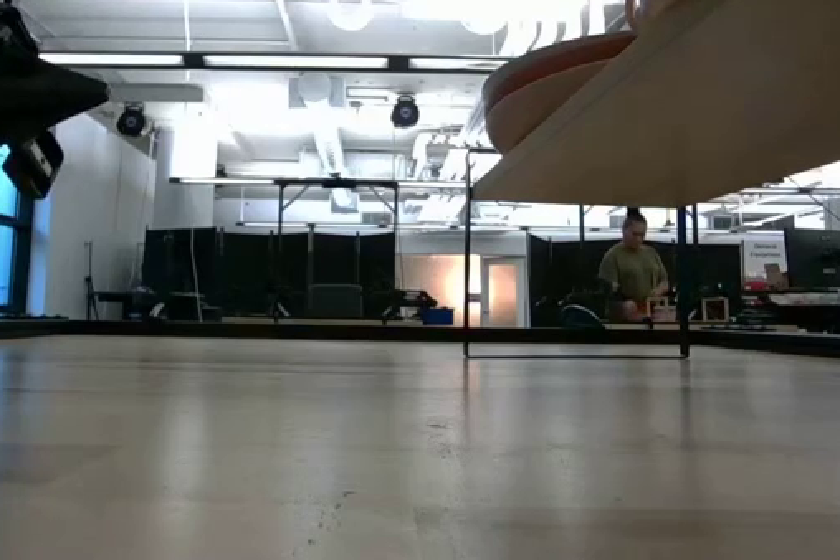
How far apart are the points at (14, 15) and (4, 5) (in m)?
0.014
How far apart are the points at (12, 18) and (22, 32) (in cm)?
1.4
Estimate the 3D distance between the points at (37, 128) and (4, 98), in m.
0.029
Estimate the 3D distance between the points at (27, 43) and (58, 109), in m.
0.105
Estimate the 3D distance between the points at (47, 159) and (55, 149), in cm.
1.1
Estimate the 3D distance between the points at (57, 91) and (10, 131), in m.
0.048
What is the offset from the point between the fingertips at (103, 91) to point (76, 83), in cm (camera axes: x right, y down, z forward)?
-1.4, -0.3, -0.9
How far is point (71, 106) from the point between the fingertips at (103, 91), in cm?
2.4
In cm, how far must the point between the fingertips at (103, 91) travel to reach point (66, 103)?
2.6
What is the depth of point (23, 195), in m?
0.433
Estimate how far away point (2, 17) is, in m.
0.409
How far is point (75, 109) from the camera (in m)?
0.386
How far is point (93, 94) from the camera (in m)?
0.382
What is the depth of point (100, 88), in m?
0.383
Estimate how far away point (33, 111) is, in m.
0.380
